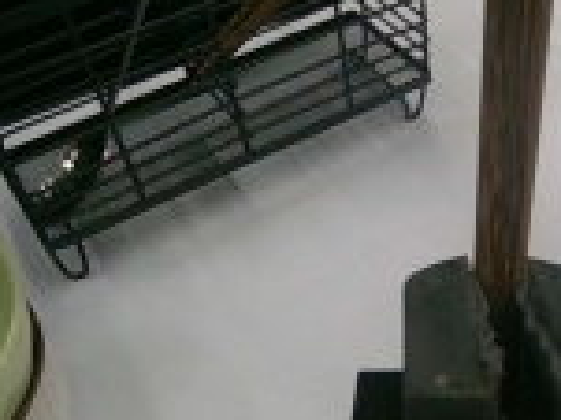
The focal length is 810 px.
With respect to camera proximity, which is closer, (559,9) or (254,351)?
(254,351)

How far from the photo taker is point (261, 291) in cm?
36.1

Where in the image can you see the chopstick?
(514, 61)

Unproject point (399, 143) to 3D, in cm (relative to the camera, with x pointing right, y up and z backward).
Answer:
(6.3, 3.4, -41.8)

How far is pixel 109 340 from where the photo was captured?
359 mm

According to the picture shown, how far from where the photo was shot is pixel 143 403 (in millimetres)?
330

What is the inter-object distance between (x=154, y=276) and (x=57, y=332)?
4.7 cm

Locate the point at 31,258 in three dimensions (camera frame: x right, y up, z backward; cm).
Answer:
(-11.6, -2.4, -41.0)

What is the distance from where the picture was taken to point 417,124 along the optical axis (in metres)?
0.425

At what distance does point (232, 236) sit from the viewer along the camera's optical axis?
39.2 centimetres

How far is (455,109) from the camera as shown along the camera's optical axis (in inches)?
16.86

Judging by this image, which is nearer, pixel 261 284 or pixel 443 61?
pixel 261 284

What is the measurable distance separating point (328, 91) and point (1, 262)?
0.220m

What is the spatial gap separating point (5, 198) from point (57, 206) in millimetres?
84

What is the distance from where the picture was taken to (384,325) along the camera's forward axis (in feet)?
1.090

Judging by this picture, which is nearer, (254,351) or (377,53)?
(254,351)

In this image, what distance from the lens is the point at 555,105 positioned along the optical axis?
0.415m

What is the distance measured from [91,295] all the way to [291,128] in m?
0.131
